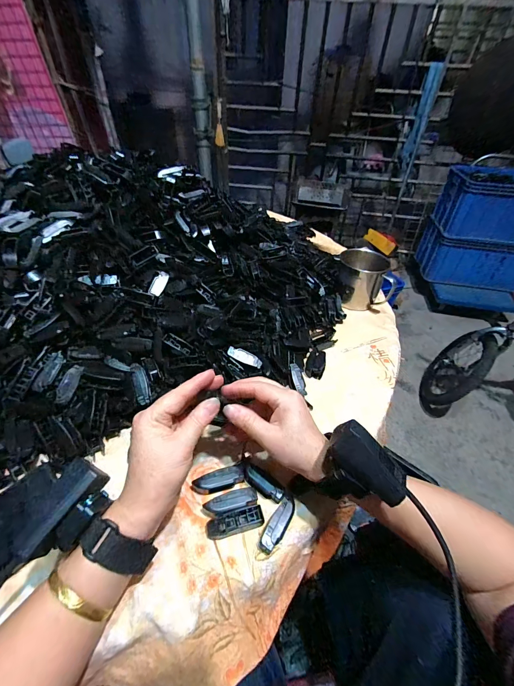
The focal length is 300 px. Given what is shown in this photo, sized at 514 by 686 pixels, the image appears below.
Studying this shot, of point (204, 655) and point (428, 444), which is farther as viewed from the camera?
point (428, 444)

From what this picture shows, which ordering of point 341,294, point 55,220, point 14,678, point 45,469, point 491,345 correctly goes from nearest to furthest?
point 14,678
point 45,469
point 55,220
point 341,294
point 491,345

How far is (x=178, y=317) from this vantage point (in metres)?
0.431

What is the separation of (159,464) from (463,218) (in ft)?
7.276

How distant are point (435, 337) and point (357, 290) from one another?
5.303 ft

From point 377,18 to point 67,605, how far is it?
2.770 metres

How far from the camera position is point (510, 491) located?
1.159 metres

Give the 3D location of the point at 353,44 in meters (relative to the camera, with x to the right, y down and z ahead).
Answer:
(0.613, -1.896, 1.921)

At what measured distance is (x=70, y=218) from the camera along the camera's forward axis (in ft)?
1.425

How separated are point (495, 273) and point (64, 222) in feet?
7.919

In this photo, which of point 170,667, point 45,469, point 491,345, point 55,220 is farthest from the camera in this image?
point 491,345

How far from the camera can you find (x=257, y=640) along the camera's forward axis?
0.292 metres

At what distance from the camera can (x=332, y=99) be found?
2.159m

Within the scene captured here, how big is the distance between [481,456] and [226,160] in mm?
2474

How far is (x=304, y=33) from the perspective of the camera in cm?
188.6

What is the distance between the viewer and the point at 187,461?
260 mm

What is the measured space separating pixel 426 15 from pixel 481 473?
260.4cm

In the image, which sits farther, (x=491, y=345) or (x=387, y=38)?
(x=387, y=38)

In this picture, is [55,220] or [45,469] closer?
[45,469]

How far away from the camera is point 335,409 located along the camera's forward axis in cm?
43.0

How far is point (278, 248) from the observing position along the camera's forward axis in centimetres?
57.8

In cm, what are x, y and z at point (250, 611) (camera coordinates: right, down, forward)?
(-0.6, 25.9, 29.2)

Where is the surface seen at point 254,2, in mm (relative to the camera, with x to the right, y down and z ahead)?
(-17, -2070, 1839)
